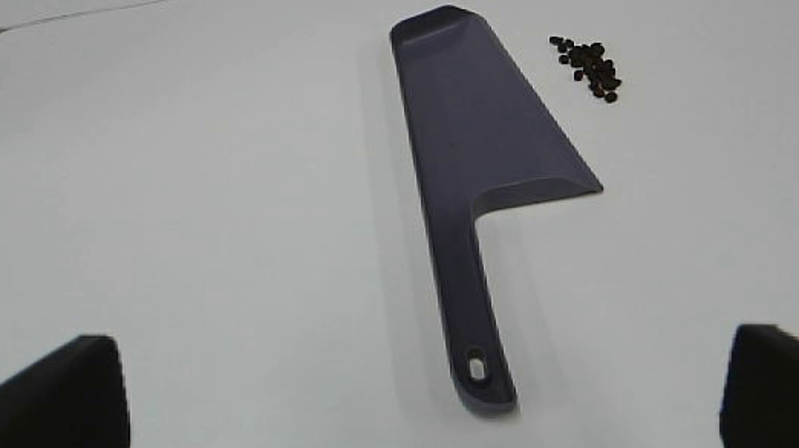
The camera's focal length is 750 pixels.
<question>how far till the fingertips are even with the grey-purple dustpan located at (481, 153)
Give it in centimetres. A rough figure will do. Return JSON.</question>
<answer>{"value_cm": 39}</answer>
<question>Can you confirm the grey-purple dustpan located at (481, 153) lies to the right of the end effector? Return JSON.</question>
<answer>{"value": true}</answer>
